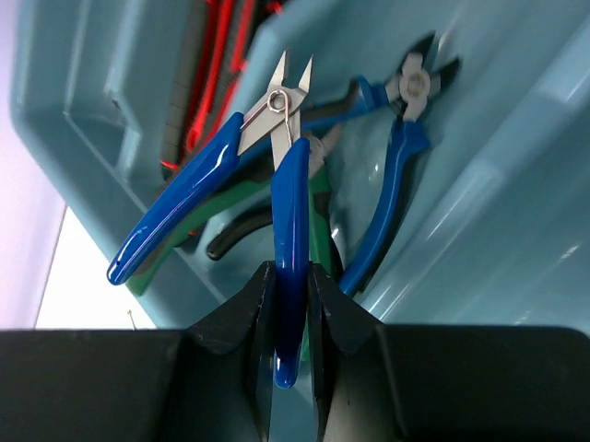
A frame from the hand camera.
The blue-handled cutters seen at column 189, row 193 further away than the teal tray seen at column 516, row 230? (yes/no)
No
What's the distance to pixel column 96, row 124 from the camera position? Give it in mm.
Around 362 millimetres.
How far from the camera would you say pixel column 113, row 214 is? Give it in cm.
Estimated at 28.4 centimetres.
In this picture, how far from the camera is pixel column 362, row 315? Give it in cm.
8.8 centimetres or so.
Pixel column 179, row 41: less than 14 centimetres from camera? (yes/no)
No
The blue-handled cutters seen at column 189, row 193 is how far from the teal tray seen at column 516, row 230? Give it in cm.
15.2 centimetres
